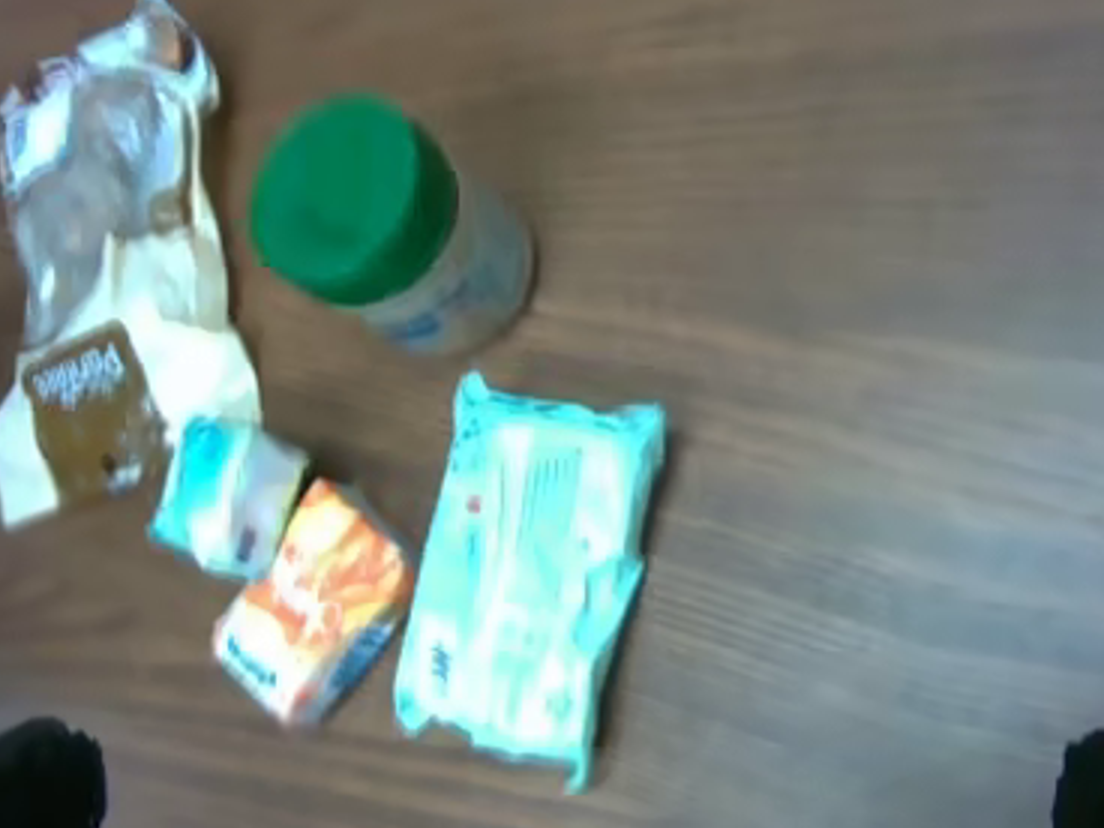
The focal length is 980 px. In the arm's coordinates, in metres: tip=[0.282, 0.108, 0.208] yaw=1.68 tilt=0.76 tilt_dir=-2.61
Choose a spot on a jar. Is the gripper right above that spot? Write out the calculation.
Jar: at (388, 238)
Where the gripper would land: (864, 709)
Error right in the image ≈ -0.123 m
Error up in the image ≈ 0.137 m
Image right, in the arm's axes = (cos(yaw), sin(yaw)) = (cos(1.68), sin(1.68)) = (-0.109, 0.994)
Image up, in the arm's axes = (-sin(yaw), cos(yaw)) = (-0.994, -0.109)
Move = error right × image right + error up × image up = -0.123 × (-0.109, 0.994) + 0.137 × (-0.994, -0.109) = (-0.123, -0.137) m
Target = tip + move = (0.282, 0.108) + (-0.123, -0.137) = (0.159, -0.029) m
Distance to move = √((-0.123)² + (-0.137)²) = 0.184 m
Lined up (within 0.02 m)? 0.184 ≥ 0.02, so no
